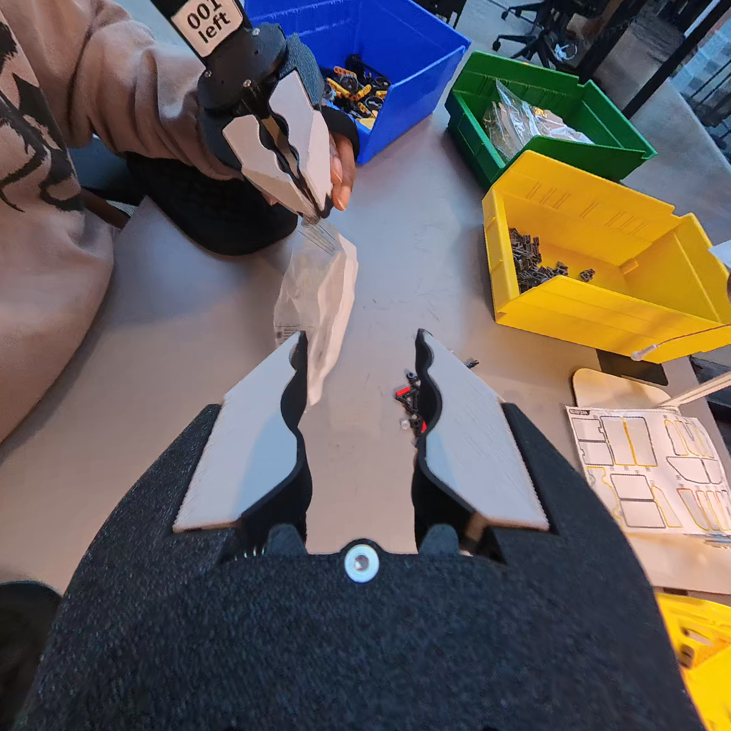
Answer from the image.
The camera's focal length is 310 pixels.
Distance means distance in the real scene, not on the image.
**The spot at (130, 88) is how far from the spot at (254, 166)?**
0.215 m

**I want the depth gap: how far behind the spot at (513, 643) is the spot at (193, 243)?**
0.276 m

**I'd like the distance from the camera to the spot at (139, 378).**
0.252 m

